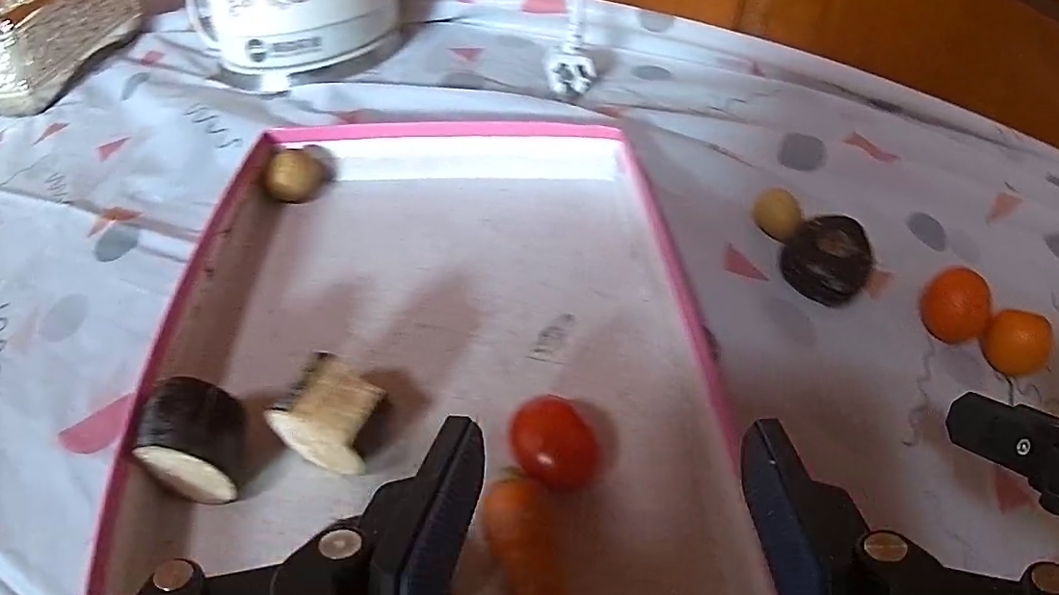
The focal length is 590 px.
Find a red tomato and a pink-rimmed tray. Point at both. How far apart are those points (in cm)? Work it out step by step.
Red tomato: at (555, 442), depth ≈ 16.6 cm
Pink-rimmed tray: at (599, 275), depth ≈ 25.6 cm
Offset in the image plane ≈ 4.9 cm
Depth offset = 25.6 − 16.6 = 9.0 cm
Distance = √(offset in the image plane² + depth offset²) = √(4.9² + 9.0²) = 10.2 cm
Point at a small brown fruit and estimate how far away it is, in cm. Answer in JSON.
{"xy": [295, 174], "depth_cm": 25.6}
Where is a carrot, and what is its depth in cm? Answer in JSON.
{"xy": [531, 557], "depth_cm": 14.7}
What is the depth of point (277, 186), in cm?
25.4
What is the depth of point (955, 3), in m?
0.415
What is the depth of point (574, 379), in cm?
21.4
